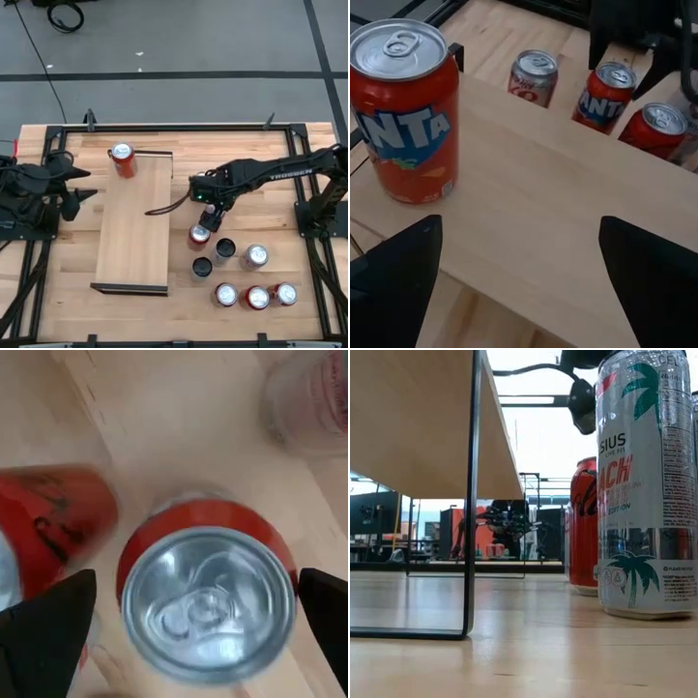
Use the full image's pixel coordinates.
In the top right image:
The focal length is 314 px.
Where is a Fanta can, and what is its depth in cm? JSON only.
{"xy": [401, 110], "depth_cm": 16.4}
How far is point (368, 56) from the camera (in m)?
0.161
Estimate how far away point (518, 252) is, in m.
0.235
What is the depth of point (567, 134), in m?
0.311
